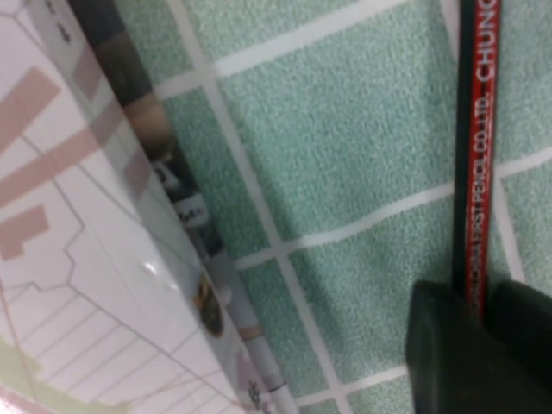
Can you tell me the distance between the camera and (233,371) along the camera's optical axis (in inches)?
4.15

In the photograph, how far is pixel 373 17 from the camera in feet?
0.313

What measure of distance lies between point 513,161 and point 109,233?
0.079m

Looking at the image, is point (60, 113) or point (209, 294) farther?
point (209, 294)

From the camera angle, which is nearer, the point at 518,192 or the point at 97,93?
the point at 97,93

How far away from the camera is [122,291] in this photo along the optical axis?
94mm

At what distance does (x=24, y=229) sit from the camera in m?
0.089

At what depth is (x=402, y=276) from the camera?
0.384 feet

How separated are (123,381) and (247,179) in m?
0.046

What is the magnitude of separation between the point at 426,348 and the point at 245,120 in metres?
0.056

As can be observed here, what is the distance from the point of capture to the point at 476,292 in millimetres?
112

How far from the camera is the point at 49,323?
0.316ft

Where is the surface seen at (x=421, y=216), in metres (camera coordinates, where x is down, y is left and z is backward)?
(0.001, -0.030, -0.111)

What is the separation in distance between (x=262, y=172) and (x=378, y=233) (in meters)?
0.029

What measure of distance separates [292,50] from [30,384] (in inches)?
3.18

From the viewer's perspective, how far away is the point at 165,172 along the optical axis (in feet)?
0.339

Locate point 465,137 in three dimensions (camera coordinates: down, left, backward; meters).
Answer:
(-0.014, -0.036, -0.101)

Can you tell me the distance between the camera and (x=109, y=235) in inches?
3.54

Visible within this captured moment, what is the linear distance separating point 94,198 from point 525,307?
0.083 meters

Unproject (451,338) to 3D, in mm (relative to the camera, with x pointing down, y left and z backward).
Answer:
(21, -29, -87)

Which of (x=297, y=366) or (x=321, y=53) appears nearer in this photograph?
(x=321, y=53)
